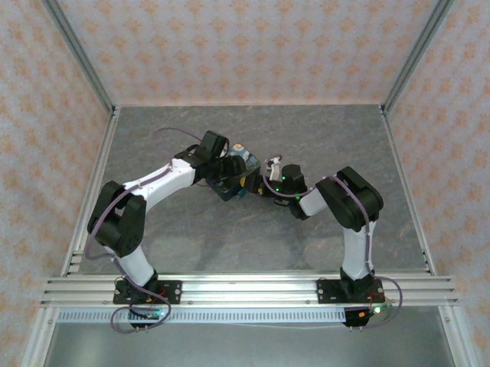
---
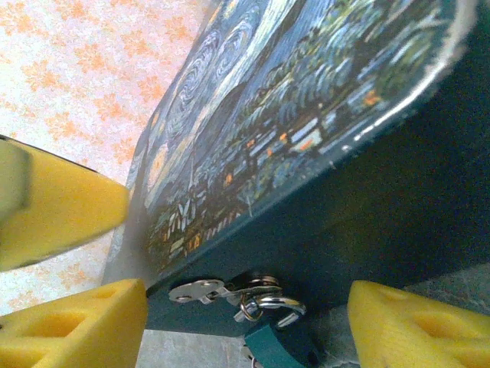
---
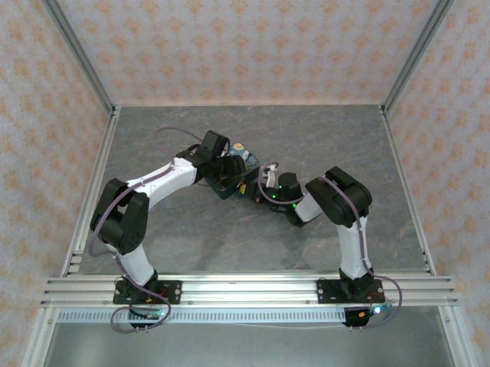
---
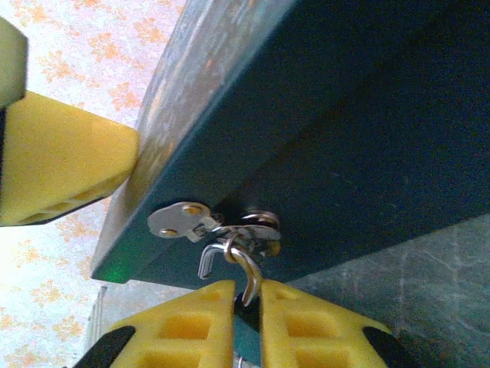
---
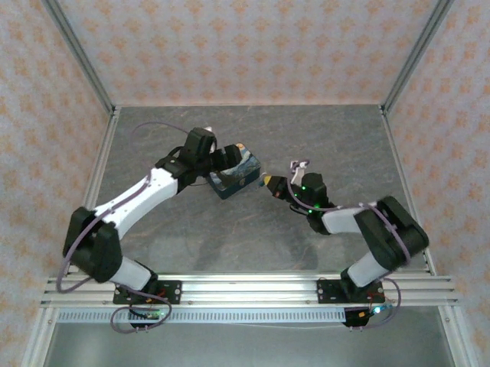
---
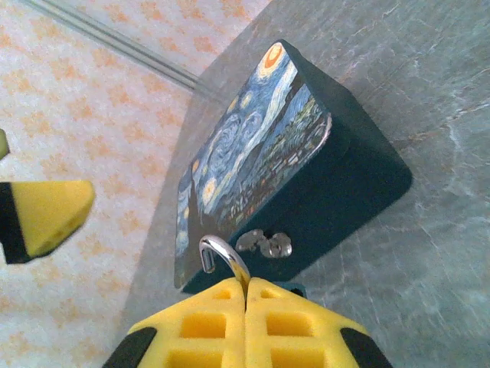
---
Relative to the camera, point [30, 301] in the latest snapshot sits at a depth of 59.2 cm.
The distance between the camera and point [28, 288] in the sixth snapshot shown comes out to 59.3 cm.
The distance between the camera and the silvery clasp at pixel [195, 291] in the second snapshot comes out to 8.9 cm.
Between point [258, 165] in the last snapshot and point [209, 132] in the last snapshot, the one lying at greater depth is point [209, 132] in the last snapshot.
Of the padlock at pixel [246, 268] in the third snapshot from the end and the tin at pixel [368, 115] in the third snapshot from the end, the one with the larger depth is the padlock.
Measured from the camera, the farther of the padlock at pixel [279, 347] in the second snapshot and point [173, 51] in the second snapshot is point [173, 51] in the second snapshot.
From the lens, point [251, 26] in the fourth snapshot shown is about 4.0 cm away.
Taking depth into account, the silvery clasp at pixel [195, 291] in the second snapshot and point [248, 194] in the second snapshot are 4.2 cm apart.
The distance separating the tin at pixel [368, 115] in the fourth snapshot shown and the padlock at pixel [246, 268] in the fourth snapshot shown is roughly 5.4 cm.
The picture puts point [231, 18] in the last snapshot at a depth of 58.5 cm.
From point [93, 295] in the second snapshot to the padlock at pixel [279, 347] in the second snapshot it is 7.1 cm.
